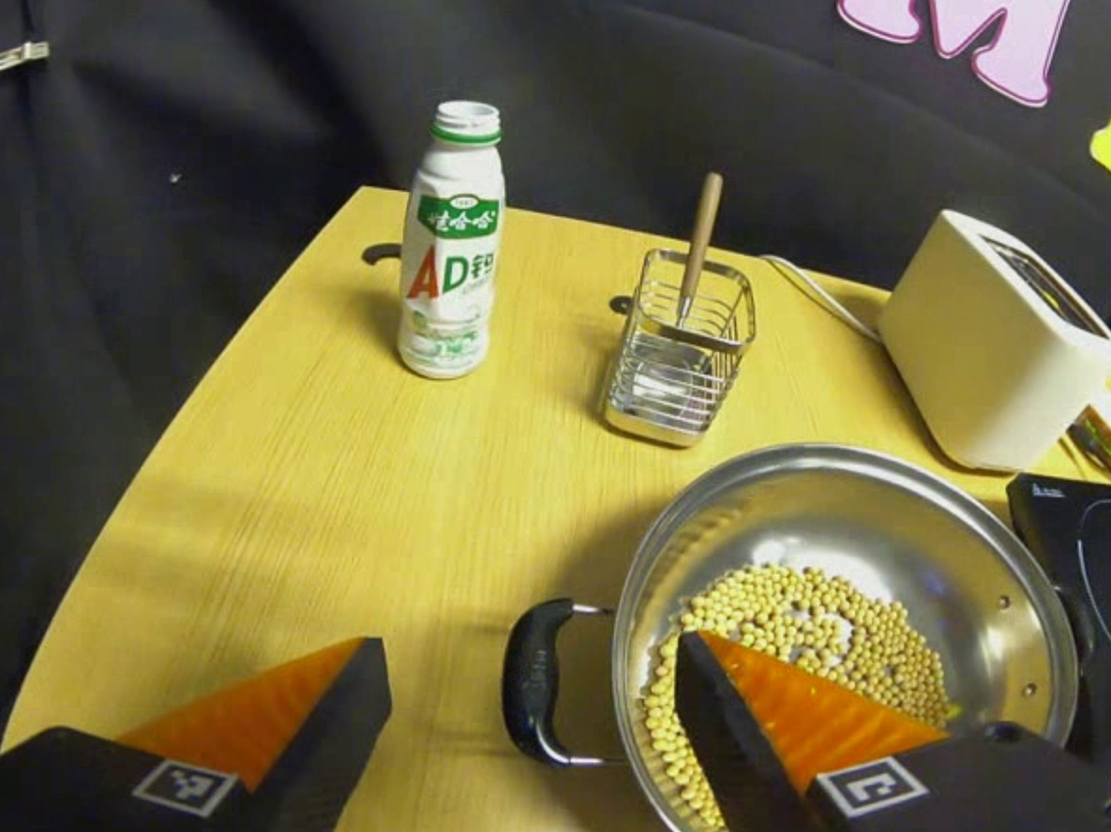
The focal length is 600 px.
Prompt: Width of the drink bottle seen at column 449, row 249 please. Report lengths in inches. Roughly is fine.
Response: approx. 2 in

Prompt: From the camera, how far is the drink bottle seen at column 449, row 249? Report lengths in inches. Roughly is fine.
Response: approx. 13 in

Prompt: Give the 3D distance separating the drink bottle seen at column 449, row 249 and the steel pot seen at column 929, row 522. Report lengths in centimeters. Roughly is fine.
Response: approx. 34 cm

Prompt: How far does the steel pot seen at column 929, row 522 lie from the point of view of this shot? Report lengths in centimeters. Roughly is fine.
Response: approx. 29 cm

